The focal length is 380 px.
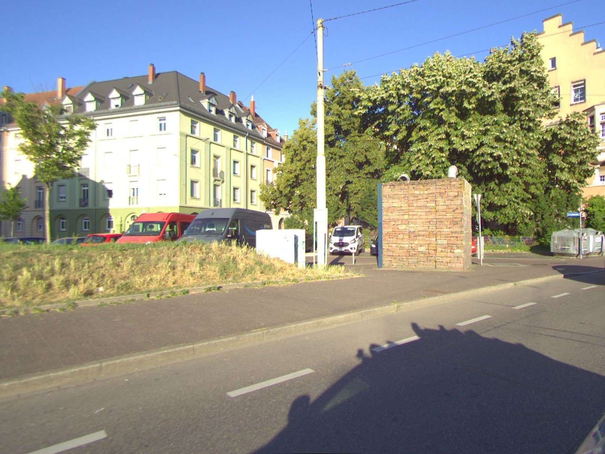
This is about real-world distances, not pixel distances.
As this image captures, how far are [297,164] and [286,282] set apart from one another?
90.4ft

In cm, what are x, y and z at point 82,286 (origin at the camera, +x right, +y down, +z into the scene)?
(-416, 109, 737)

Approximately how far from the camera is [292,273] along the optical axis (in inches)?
420

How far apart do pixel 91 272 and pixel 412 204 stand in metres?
11.6

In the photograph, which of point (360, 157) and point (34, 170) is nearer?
point (34, 170)

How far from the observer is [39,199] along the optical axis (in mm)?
45909

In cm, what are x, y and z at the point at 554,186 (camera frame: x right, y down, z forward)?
(1799, -277, 2589)

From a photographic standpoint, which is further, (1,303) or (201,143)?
(201,143)

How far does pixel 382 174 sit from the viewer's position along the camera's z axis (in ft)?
105

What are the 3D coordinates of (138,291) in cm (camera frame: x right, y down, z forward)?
(-325, 122, 766)

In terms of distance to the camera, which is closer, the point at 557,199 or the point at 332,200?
the point at 557,199

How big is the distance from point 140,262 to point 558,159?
26247mm

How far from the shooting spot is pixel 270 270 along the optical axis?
1043cm

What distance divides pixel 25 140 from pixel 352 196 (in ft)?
76.8

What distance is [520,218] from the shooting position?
82.7 feet

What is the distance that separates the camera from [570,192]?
83.4 ft

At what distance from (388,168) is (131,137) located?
90.3 ft

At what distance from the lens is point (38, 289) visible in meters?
7.07

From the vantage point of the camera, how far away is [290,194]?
37.5 metres

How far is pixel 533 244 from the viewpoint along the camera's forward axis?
26.0 m

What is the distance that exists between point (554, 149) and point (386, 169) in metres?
14.9

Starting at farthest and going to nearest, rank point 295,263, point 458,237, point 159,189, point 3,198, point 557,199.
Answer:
point 159,189 → point 3,198 → point 557,199 → point 458,237 → point 295,263

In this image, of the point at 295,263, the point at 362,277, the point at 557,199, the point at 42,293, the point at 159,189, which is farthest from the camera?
the point at 159,189
